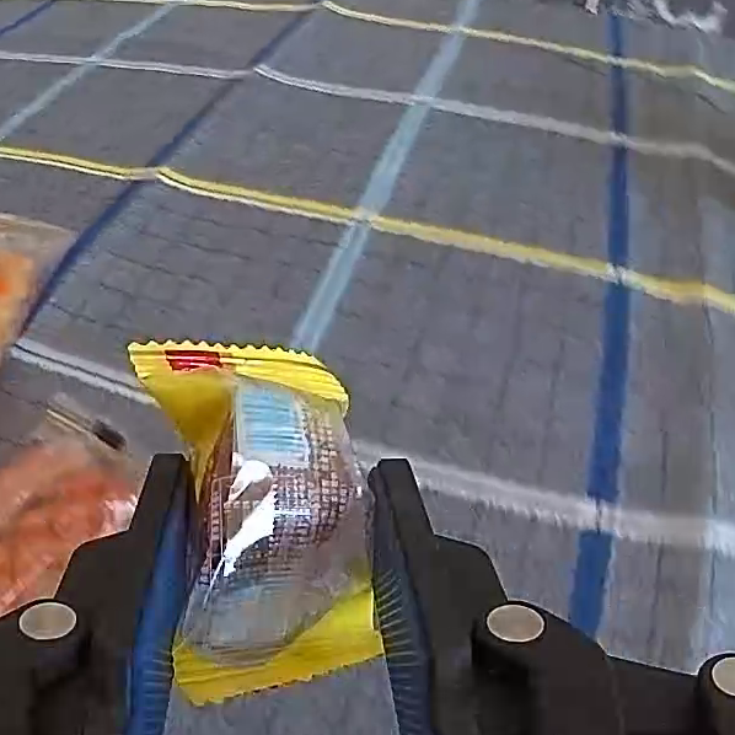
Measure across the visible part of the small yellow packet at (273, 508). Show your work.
True size ≈ 2.5 cm
Endpoints: (195, 520), (365, 495)
Apparent size = √((365 - 195)² + (520 - 495)²) = 172 px
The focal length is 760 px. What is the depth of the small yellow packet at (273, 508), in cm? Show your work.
Distance from the camera = focal length × true size / apparent size = 760 × 2.5 / 172 = 11.0 cm
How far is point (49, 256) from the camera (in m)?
0.288
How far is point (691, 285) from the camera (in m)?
0.264
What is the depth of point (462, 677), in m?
0.070
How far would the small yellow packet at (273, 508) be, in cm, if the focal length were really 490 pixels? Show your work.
Distance from the camera = focal length × true size / apparent size = 490 × 2.5 / 172 = 7.1 cm
